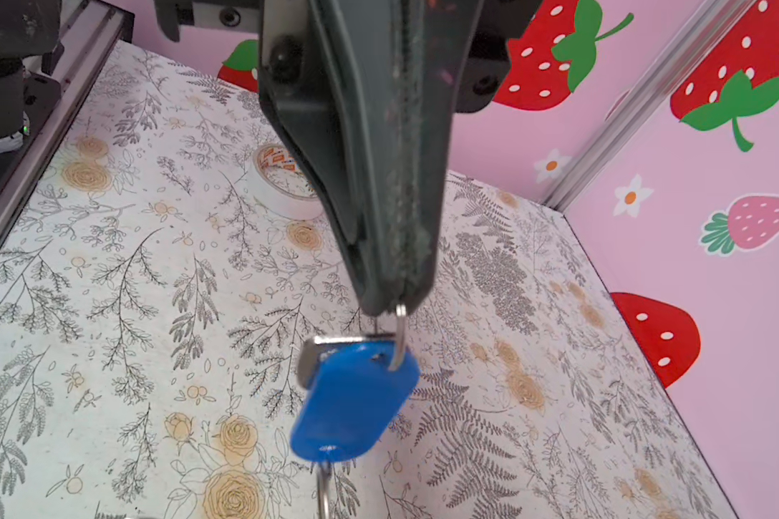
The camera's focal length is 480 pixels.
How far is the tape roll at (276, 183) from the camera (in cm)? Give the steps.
Physical size ≈ 9.0 cm
Opposite edges: (256, 153), (299, 220)
Size in the image = √((299 − 256)² + (220 − 153)²) = 80 px
Distance from the camera = focal length × physical size ÷ size in the image = 480 × 9.0 ÷ 80 = 54.0 cm
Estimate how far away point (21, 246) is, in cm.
35.0
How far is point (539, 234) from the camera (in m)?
0.725
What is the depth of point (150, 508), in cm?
27.7
